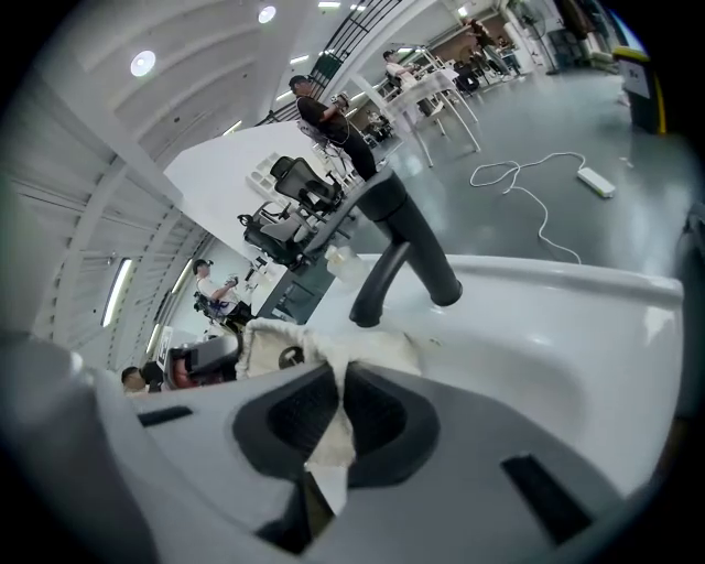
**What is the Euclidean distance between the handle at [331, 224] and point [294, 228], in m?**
1.535 m.

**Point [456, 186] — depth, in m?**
0.974 m.

